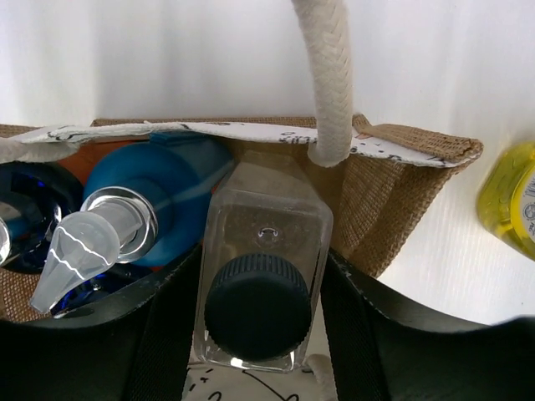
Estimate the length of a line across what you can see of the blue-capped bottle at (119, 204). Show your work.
Actual span ≈ 4.9 cm
Edge pixels: (100, 161), (146, 266)
Apparent span = √((146 - 100)² + (266 - 161)²) = 115 px
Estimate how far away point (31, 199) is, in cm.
13.4
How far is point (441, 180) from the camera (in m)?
0.12
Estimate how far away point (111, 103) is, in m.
0.26
